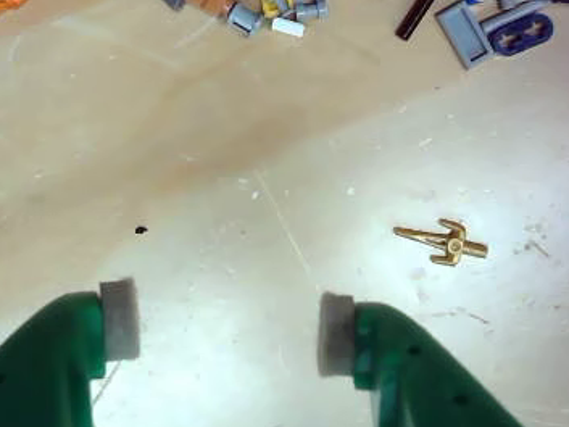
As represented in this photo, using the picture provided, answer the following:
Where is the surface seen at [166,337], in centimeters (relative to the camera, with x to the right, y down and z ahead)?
(-3.6, 3.8, 17.4)

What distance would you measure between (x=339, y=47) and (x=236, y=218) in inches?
2.35

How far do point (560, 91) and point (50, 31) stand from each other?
0.489 feet

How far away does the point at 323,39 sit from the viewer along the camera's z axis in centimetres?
16.5

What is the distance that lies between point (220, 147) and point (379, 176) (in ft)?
0.160

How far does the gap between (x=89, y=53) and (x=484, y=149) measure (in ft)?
0.391

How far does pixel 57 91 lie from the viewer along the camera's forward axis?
155 millimetres

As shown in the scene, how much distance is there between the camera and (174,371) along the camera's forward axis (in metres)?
0.176

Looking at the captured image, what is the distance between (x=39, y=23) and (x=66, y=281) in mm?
76

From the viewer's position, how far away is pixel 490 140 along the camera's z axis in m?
0.172

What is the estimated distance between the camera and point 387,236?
6.88 inches

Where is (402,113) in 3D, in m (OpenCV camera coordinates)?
(0.035, -0.030, 0.170)

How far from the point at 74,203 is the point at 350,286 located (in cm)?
8.7

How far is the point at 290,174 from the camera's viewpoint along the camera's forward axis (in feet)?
0.558

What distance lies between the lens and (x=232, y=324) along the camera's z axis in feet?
0.572

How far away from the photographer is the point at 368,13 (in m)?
0.165

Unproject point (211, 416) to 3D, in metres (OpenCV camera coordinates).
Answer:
(-0.023, 0.063, 0.178)

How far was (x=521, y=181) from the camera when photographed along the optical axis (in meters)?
0.174
